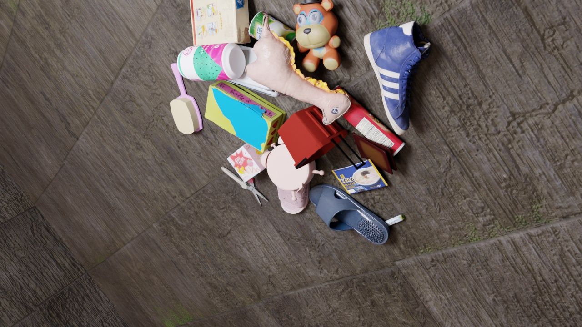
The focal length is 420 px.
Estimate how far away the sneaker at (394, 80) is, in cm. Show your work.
Edge pixels: (370, 32), (403, 134)
True span across the line of sight ≈ 22.7 cm
Span in pixels = √((403 - 370)² + (134 - 32)²) = 107 px
Distance from the camera = focal length · true span / span in pixels = 420 · 22.7 / 107 = 89.1 cm
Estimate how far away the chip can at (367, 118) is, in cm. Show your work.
Edge pixels: (334, 89), (402, 148)
True span across the line of sight ≈ 21.8 cm
Span in pixels = √((402 - 334)² + (148 - 89)²) = 90 px
Distance from the camera = focal length · true span / span in pixels = 420 · 21.8 / 90 = 101.7 cm
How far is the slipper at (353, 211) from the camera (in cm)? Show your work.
Edge pixels: (310, 189), (384, 243)
True span across the line of sight ≈ 25.4 cm
Span in pixels = √((384 - 310)² + (243 - 189)²) = 92 px
Distance from the camera = focal length · true span / span in pixels = 420 · 25.4 / 92 = 116.0 cm
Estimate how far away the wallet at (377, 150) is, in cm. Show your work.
Edge pixels: (352, 133), (396, 170)
True span across the line of sight ≈ 14.2 cm
Span in pixels = √((396 - 352)² + (170 - 133)²) = 57 px
Distance from the camera = focal length · true span / span in pixels = 420 · 14.2 / 57 = 104.6 cm
